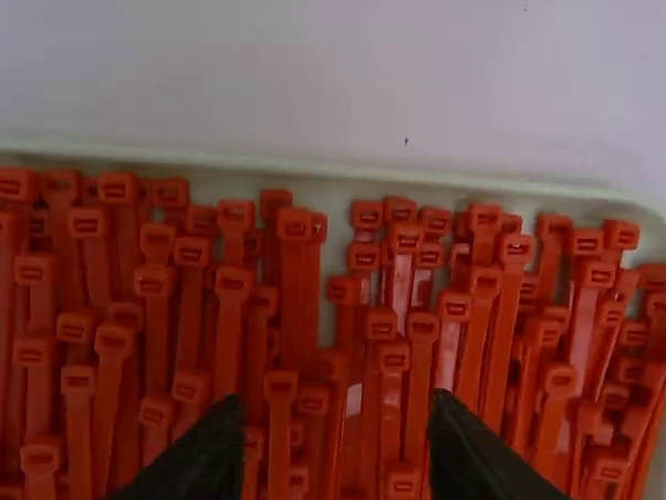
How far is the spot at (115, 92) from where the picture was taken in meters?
approximately 0.124m
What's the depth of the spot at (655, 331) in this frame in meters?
approximately 0.137m
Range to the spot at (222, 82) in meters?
approximately 0.127m
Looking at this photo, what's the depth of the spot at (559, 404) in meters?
approximately 0.129m
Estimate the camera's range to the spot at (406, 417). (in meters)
approximately 0.131m
